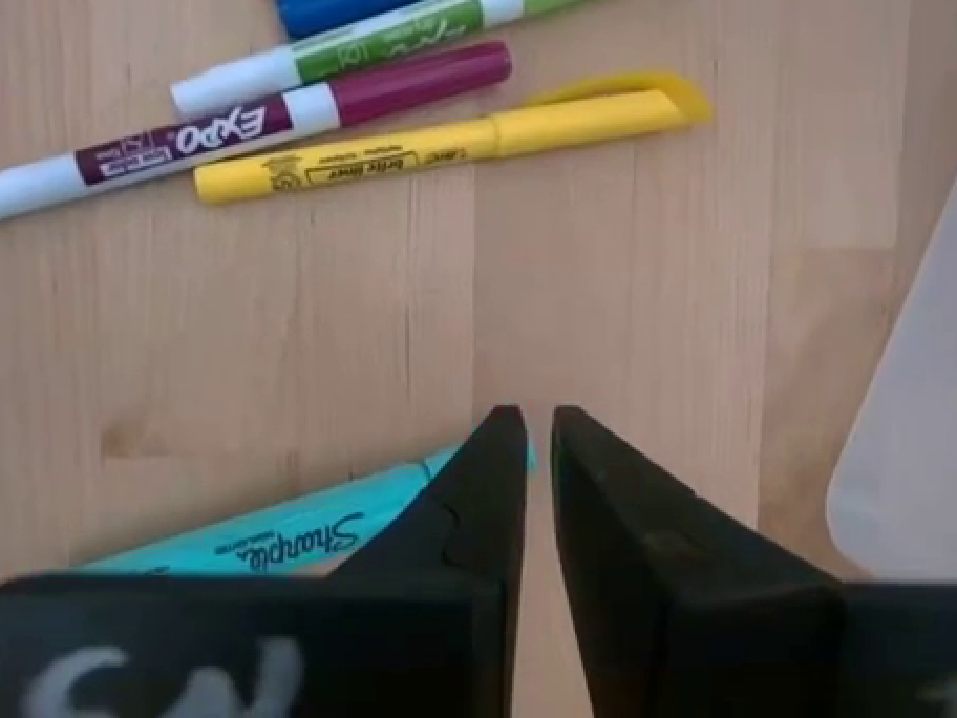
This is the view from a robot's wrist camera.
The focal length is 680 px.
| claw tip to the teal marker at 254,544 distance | 0.084 m |
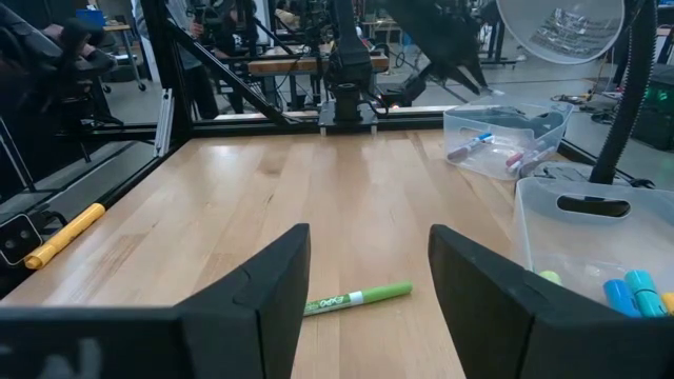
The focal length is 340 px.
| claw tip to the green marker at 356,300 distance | 0.207 m |
